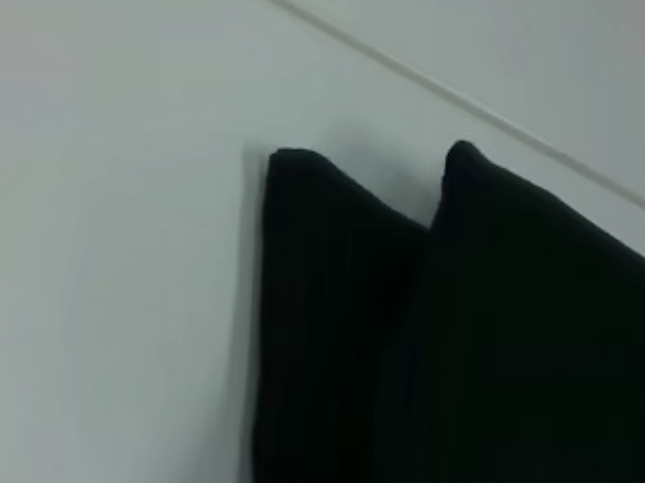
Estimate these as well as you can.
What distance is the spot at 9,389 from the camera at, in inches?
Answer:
8.4 in.
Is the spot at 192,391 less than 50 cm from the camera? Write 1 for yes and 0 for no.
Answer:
1
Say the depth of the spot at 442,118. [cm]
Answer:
34.5 cm.
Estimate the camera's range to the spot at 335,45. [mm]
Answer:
331 mm.
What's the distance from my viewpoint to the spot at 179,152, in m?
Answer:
0.273 m.
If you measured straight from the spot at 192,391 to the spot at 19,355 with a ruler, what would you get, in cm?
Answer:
3.6 cm.
